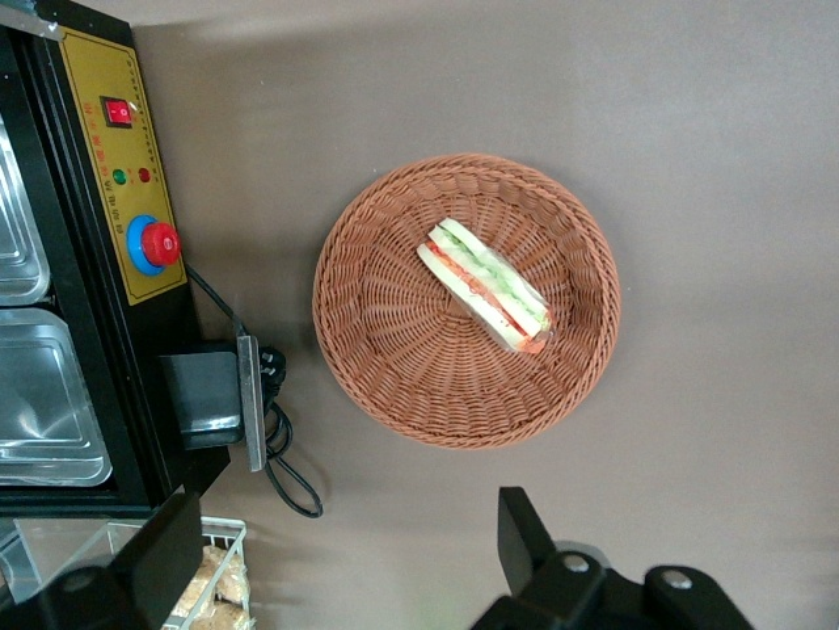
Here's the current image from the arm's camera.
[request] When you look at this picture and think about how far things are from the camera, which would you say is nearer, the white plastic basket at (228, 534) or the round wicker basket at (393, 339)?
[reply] The round wicker basket.
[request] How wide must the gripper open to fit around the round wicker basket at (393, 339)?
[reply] Roughly 29.2cm.
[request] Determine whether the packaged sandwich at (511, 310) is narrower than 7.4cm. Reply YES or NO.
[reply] YES.
